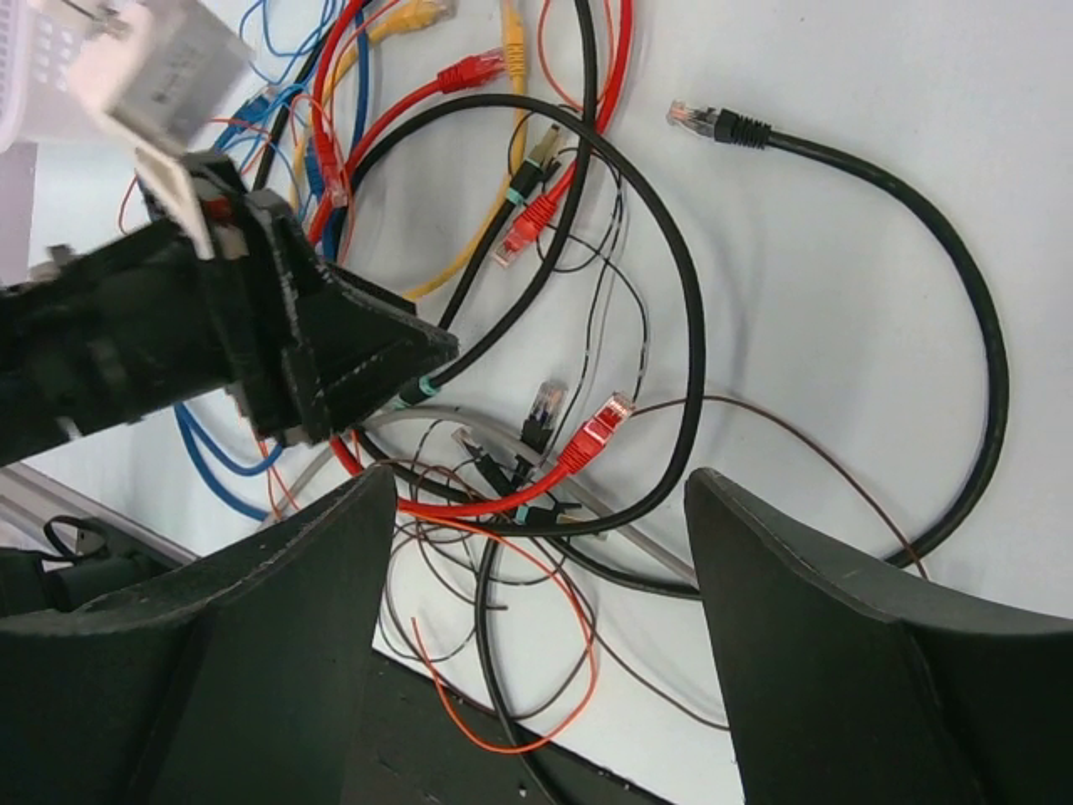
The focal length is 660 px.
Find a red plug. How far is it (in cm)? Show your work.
Location: (475, 71)
Endpoints: (438, 83), (503, 61)
Size in the image = sqrt((503 - 438)^2 + (83 - 61)^2) = 69 px
Physical size: about 3.7 cm
Distance = focal length * physical size / size in the image = 660 * 3.7 / 69 = 35.4 cm
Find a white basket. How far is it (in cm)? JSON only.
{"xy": [39, 113], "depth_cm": 42.5}
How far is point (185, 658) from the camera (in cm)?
6.4
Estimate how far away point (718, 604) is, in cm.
12.3
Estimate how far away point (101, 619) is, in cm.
6.6
